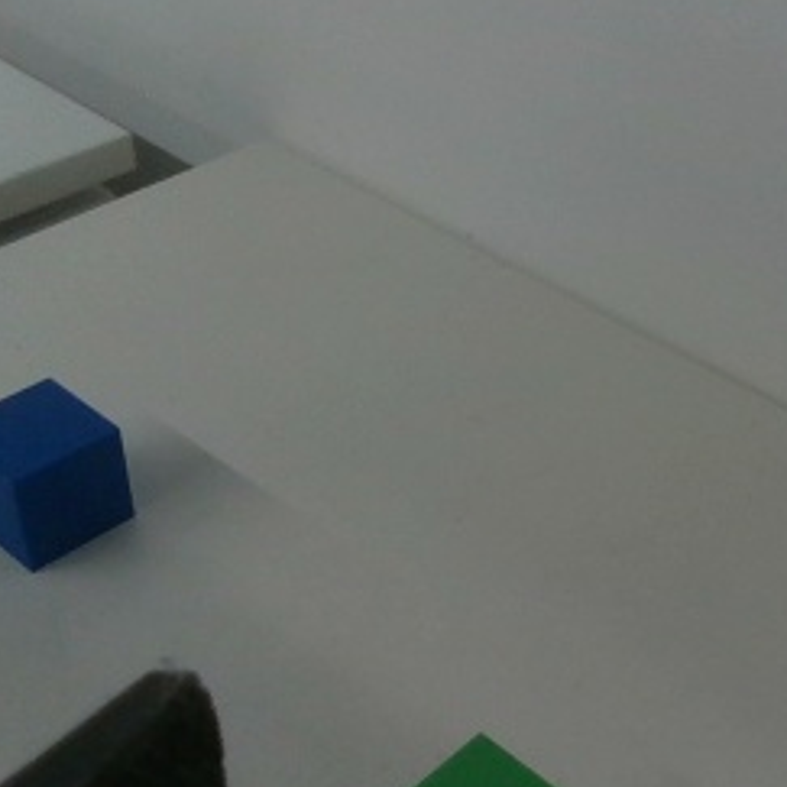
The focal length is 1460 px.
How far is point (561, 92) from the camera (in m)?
0.731
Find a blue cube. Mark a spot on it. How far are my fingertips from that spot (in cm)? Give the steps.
Where the fingertips would meet: at (678, 783), depth ≈ 11.9 cm
Blue cube: at (37, 458), depth ≈ 58.3 cm
Forward = object depth - fingertip depth = 58.3 - 11.9 = 46.4 cm
Right of the fingertips ≈ -22.9 cm
Down from the fingertips ≈ -0.6 cm
Distance = sqrt(forward^2 + right^2 + down^2) = sqrt(46.4^2 + (-22.9)^2 + (-0.6)^2) = 51.7 cm
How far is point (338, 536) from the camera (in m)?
0.630
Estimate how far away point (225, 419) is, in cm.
68.1
